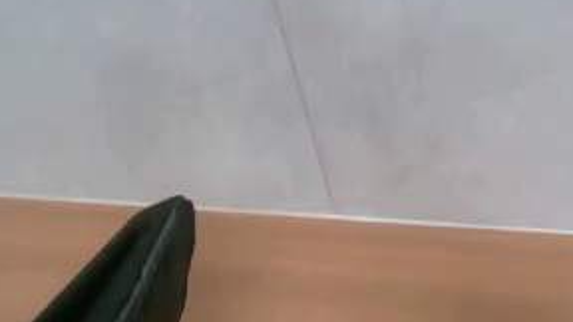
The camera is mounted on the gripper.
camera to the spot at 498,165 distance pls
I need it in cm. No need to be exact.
65 cm.

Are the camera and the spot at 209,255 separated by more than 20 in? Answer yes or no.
Yes.

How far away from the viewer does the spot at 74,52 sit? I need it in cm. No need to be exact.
84 cm.

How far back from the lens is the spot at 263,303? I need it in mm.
731 mm.

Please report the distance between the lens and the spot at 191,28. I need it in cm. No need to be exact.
73 cm.

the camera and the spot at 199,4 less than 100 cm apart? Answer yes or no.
Yes.

